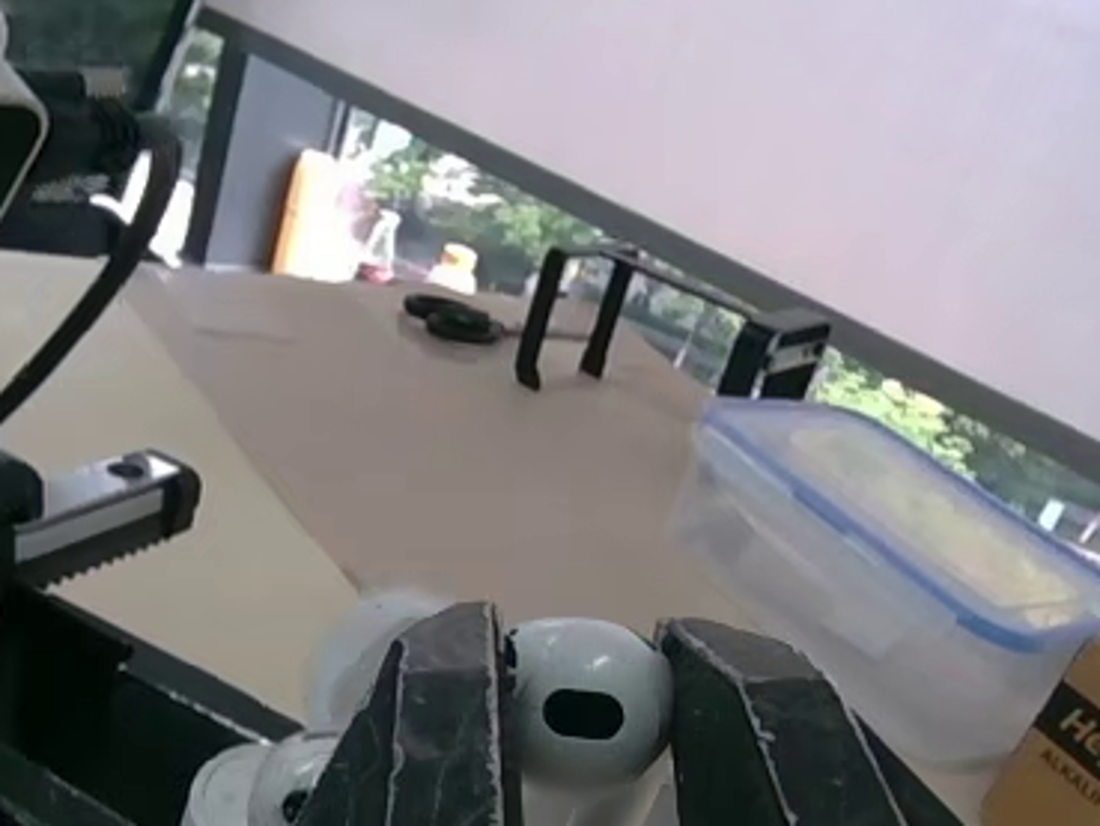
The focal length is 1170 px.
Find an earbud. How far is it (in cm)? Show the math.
Pixel: (585, 678)
Endpoints: (588, 618), (588, 788)
Apparent size = 788 - 618 = 170 px
Actual size ≈ 1.4 cm
Distance = focal length · actual size / apparent size = 1170 · 1.4 / 170 = 9.6 cm
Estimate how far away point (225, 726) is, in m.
0.138
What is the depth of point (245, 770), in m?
0.117
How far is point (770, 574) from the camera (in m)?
0.499
